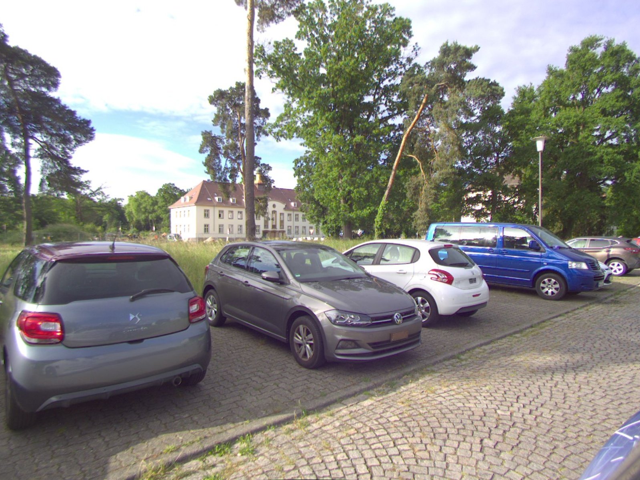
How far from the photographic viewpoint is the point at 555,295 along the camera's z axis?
403 inches

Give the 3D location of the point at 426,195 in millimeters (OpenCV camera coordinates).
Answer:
(10361, -4196, 38913)

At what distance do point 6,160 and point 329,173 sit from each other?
30.2 metres

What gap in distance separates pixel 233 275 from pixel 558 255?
331 inches

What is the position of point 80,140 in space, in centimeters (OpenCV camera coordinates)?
(-2438, -970, 3958)

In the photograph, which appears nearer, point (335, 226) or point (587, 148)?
point (587, 148)

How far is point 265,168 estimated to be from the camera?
176ft

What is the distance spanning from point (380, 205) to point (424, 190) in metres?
4.60

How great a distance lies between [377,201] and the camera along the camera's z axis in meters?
48.8

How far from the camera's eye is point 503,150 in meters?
47.9

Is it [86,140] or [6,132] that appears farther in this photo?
[86,140]

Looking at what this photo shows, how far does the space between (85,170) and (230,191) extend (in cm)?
1735

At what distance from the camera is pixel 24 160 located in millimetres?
37642

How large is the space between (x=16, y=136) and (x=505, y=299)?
161 ft

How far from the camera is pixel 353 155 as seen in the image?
4405cm

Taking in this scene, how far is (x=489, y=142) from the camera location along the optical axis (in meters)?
51.2

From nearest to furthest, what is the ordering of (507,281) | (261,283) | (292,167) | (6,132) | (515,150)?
1. (261,283)
2. (507,281)
3. (6,132)
4. (515,150)
5. (292,167)

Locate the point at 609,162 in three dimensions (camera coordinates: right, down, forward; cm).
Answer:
(3374, -874, 4722)

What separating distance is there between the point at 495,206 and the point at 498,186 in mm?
3597

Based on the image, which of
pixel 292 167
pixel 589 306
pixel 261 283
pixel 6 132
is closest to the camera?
pixel 261 283

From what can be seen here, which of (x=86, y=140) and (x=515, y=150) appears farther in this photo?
(x=515, y=150)

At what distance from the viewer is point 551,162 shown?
54791 mm

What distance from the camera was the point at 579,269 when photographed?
9.93m
